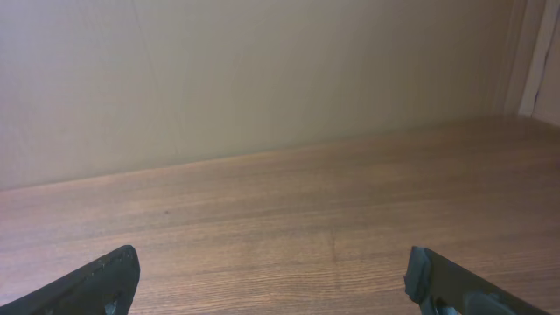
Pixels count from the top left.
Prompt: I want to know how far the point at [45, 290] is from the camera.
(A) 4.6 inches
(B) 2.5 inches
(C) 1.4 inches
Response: (B)

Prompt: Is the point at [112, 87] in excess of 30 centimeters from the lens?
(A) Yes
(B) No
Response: (A)

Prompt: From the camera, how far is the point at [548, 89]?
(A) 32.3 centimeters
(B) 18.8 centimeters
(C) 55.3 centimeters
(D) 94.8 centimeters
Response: (C)

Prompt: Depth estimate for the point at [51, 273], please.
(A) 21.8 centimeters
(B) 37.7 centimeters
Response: (B)

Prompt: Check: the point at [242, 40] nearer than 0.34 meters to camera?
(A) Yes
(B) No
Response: (B)

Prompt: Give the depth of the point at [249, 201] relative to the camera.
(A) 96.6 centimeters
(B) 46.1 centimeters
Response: (B)

